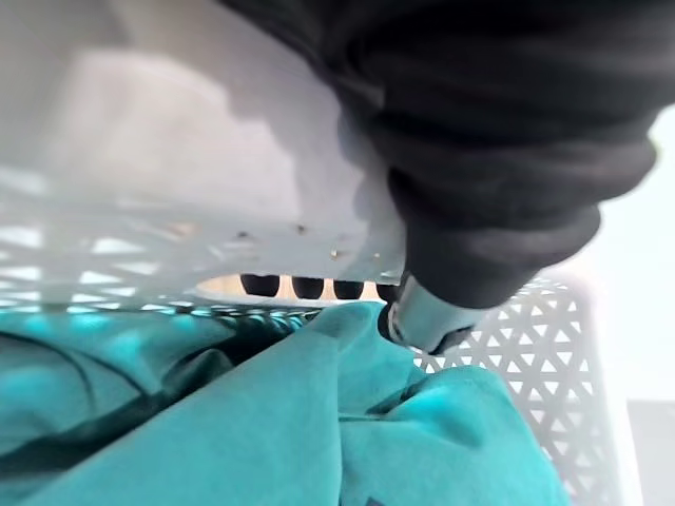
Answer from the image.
Along the viewing axis, the spot at pixel (208, 275) lies beyond the spot at pixel (135, 78) by 54 millimeters.
The photo places the spot at pixel (555, 114) at a depth of 48 millimeters.
Measured point to point, the spot at pixel (11, 479) and the spot at pixel (204, 237) are 80 millimeters apart.
Between the spot at pixel (204, 237) and the spot at pixel (439, 443), the lens is nearest to the spot at pixel (204, 237).
The 3D distance between the spot at pixel (439, 443) and the spot at pixel (275, 154) comes to 100 millimeters.
